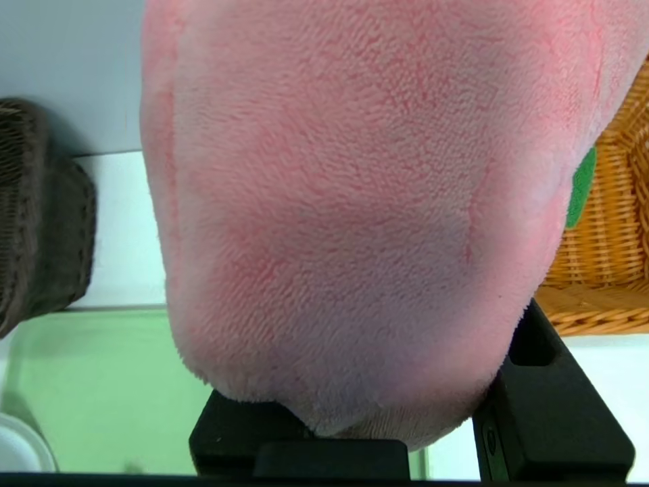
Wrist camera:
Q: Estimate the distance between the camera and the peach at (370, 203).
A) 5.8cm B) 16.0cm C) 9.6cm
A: A
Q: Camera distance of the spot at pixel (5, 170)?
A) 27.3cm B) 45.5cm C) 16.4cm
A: B
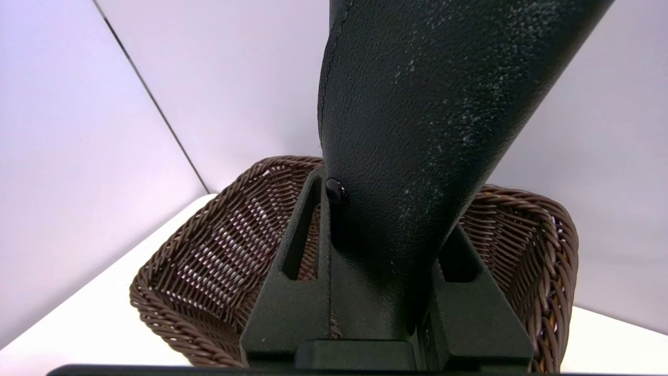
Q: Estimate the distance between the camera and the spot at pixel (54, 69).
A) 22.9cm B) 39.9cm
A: B
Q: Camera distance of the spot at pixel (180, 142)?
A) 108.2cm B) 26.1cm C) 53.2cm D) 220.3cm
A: C
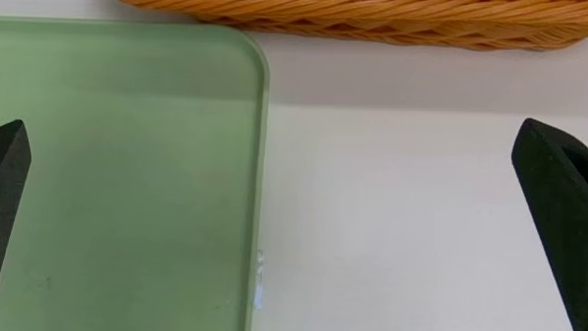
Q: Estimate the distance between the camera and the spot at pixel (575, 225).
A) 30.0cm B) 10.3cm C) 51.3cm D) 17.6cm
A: B
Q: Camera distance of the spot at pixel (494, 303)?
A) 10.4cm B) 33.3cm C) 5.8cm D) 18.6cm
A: B
